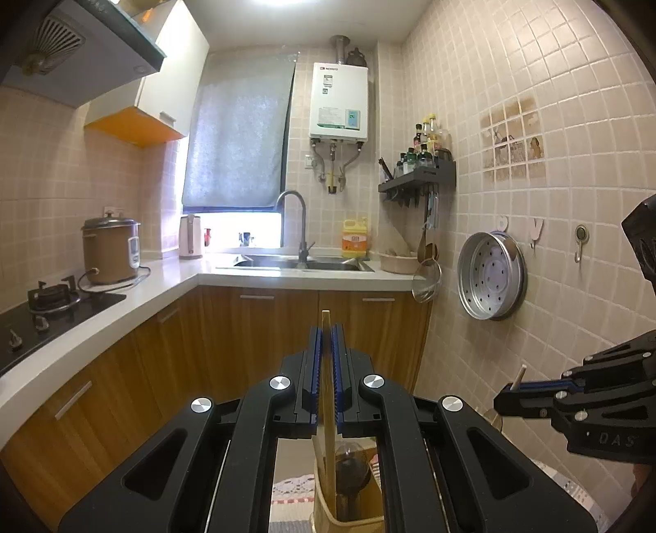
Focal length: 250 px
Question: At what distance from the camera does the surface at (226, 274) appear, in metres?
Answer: 0.973 metres.

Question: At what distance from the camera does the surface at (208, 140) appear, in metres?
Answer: 1.345 metres.

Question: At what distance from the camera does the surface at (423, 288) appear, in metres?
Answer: 0.982 metres.

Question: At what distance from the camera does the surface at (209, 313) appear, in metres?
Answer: 0.993 metres.

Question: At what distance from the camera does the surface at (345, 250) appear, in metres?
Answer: 1.502 metres.

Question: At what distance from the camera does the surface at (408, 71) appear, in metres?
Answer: 1.137 metres.

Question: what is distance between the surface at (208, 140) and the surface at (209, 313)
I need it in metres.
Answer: 1.125 metres.

